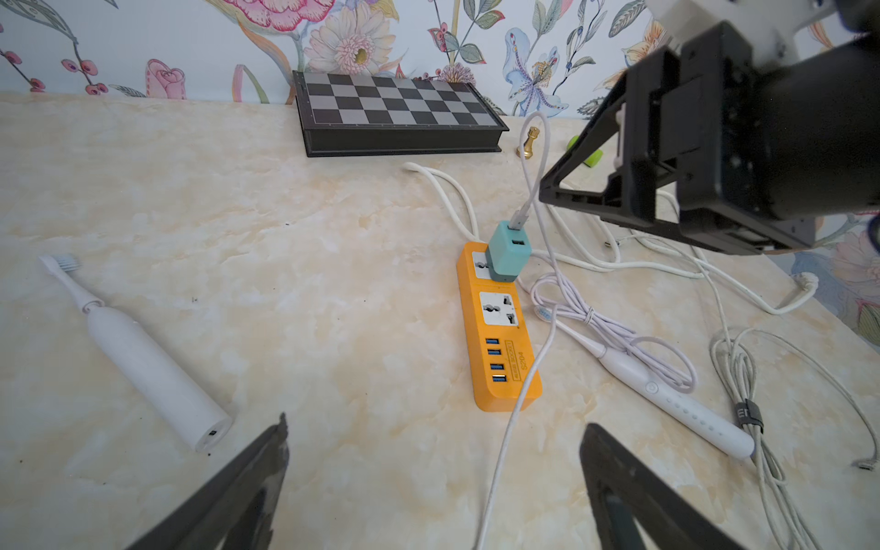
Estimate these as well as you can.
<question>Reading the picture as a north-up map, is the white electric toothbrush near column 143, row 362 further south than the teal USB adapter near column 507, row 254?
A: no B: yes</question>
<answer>B: yes</answer>
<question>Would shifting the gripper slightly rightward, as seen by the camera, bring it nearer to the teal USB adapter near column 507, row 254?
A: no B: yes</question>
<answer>B: yes</answer>
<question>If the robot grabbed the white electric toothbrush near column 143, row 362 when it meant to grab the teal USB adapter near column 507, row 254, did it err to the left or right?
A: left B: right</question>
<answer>A: left</answer>
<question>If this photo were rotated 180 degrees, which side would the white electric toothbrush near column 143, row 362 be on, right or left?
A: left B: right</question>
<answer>B: right</answer>
